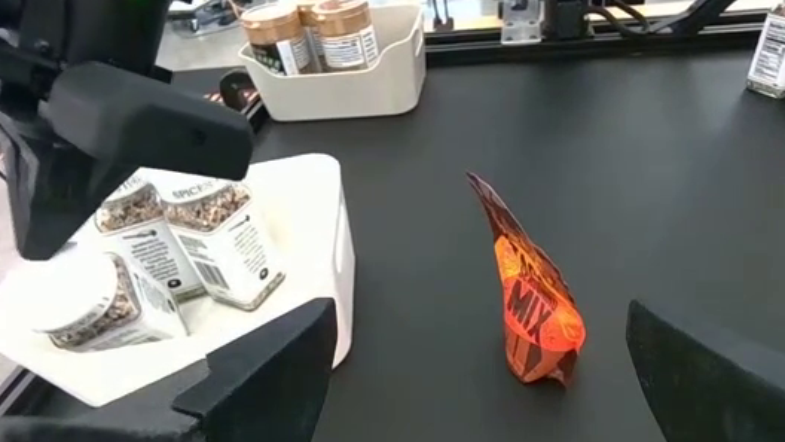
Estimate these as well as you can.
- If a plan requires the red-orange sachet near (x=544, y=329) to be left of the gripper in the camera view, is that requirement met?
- No
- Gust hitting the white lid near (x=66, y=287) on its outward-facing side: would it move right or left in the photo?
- Right
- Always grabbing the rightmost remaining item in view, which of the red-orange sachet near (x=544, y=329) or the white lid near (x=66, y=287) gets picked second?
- The white lid
